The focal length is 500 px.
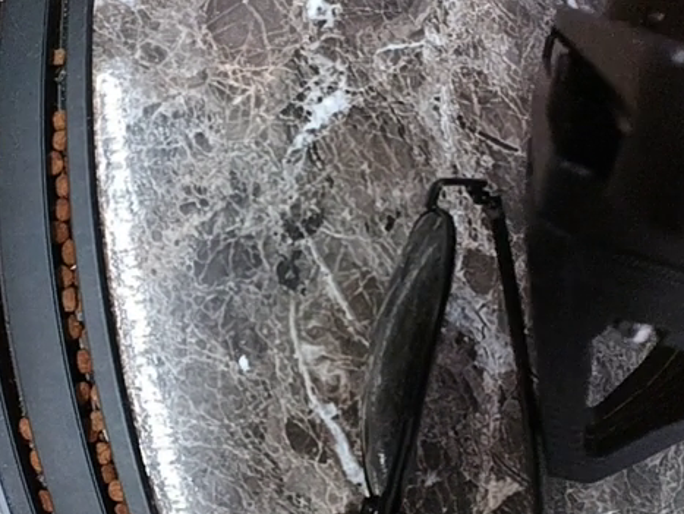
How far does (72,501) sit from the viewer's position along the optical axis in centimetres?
14.7

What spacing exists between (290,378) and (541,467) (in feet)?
0.340

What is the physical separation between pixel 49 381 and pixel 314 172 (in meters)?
0.117

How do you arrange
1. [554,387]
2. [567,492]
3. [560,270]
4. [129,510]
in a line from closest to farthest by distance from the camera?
1. [560,270]
2. [554,387]
3. [129,510]
4. [567,492]

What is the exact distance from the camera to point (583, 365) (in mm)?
75

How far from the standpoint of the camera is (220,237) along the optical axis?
0.530ft

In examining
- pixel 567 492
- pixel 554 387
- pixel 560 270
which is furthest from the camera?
pixel 567 492

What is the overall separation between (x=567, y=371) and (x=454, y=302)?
94 mm

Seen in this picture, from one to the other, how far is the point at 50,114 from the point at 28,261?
0.053 m

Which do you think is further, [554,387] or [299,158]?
[299,158]

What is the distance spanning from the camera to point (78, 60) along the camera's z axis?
0.516 feet

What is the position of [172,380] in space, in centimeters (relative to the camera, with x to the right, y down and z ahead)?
(-5.6, 4.0, 15.6)

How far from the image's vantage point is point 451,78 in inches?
6.98

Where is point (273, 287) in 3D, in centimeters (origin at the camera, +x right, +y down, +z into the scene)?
(-2.2, 1.0, 16.3)

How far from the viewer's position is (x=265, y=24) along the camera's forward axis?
0.168 m

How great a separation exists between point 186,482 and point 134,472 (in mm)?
19

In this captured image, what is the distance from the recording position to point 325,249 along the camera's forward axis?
16.6 centimetres

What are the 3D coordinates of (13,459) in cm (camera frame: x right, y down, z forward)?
(-11.9, 7.1, 14.4)

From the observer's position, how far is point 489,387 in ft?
0.563

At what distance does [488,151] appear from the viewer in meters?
0.177

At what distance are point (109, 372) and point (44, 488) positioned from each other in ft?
0.182

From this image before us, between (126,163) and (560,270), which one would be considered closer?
(560,270)

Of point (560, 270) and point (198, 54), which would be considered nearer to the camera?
point (560, 270)
